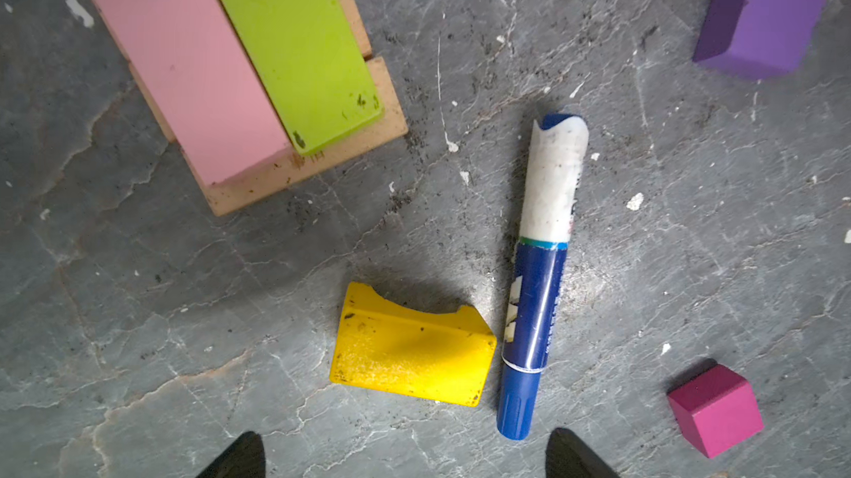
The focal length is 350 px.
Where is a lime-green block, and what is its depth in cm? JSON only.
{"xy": [282, 7], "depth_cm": 9.7}
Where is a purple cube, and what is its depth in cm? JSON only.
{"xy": [768, 1], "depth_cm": 12.1}
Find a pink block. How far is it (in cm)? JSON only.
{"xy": [713, 405], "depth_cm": 16.0}
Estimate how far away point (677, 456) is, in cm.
18.6
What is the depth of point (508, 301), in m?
0.147
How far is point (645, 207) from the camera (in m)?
0.151
